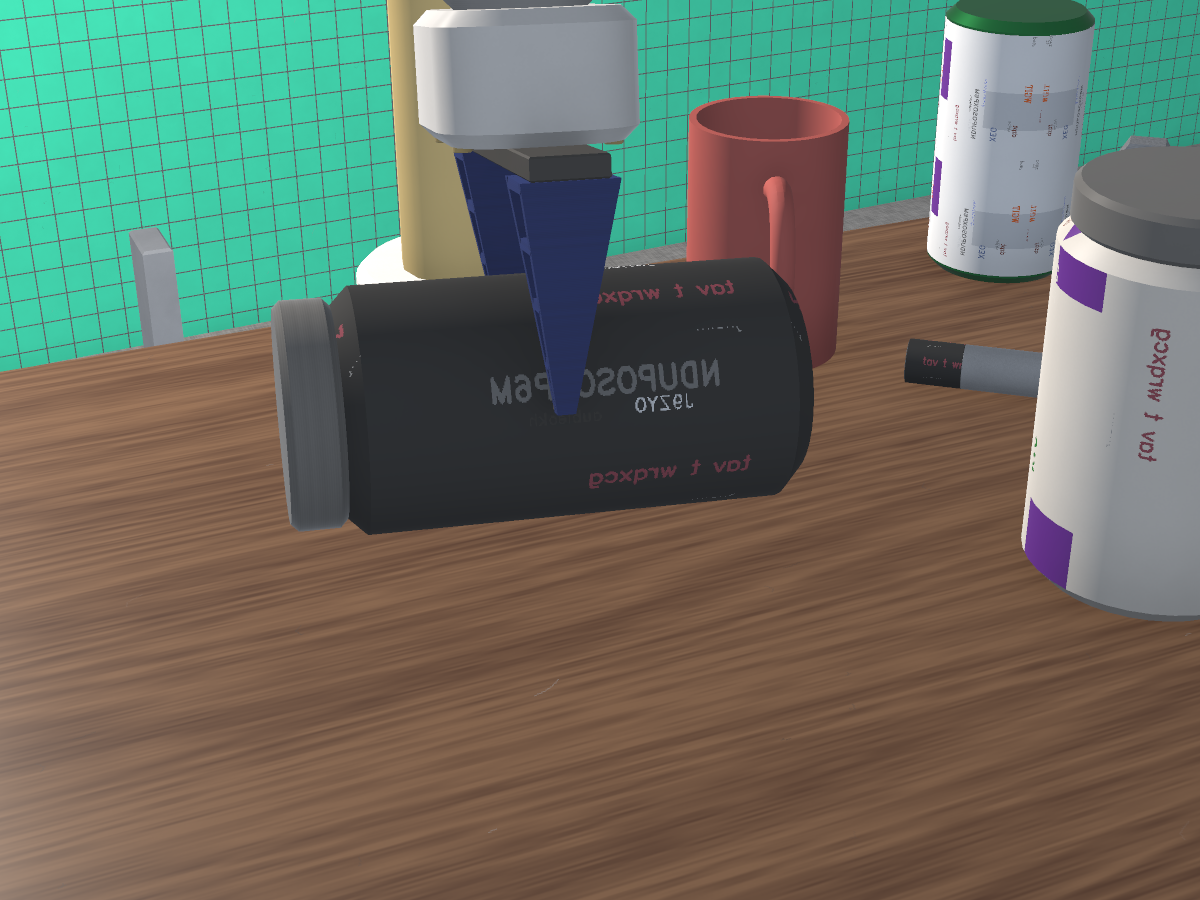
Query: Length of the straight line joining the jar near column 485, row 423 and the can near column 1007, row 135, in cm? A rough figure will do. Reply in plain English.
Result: distance from the jar near column 485, row 423 to the can near column 1007, row 135 is roughly 43cm
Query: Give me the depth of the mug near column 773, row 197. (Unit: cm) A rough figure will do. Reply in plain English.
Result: Along the camera's viewing axis, the mug near column 773, row 197 is 69cm out.
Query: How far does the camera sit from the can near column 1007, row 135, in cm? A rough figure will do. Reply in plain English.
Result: The estimated depth of the can near column 1007, row 135 from the camera is 80cm.
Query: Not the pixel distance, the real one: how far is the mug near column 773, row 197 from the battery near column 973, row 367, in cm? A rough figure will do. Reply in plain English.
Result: Taking depth into account, the mug near column 773, row 197 and the battery near column 973, row 367 are 11cm apart.
